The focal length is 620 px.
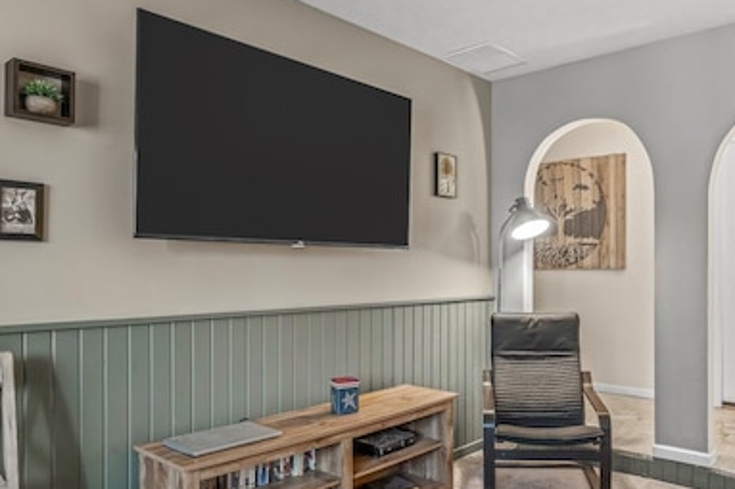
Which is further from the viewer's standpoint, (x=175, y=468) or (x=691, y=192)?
(x=691, y=192)

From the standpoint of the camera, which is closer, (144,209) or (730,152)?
(144,209)

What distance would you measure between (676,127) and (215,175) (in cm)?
238

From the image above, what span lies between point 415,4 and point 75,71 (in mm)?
1477

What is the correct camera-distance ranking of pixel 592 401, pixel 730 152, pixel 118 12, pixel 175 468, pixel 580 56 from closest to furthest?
pixel 175 468 < pixel 118 12 < pixel 592 401 < pixel 580 56 < pixel 730 152

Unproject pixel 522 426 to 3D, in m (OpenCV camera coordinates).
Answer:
(0.82, 0.96, 3.14)

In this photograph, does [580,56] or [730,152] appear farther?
[730,152]

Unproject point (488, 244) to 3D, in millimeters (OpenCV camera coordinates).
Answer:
(800, 1, 3980)

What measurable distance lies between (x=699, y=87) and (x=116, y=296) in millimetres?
2929

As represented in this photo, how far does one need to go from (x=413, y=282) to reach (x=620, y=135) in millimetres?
2495

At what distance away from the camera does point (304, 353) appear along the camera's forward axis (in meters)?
2.91

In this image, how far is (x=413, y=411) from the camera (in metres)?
2.75

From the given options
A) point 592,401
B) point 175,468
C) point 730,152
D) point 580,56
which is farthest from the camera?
point 730,152

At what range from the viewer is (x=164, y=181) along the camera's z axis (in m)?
2.37

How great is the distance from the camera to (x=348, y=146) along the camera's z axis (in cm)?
299

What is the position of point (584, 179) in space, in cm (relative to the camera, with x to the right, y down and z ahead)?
(183, -55, 503)

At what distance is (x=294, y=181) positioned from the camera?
2.77 m

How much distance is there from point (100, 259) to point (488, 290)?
2.38 meters

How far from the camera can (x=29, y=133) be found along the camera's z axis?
87.7 inches

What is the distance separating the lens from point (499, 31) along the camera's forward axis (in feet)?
10.6

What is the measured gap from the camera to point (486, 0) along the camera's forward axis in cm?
290

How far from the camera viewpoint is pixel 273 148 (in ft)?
8.81

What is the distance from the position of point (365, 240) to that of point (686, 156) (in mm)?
1778
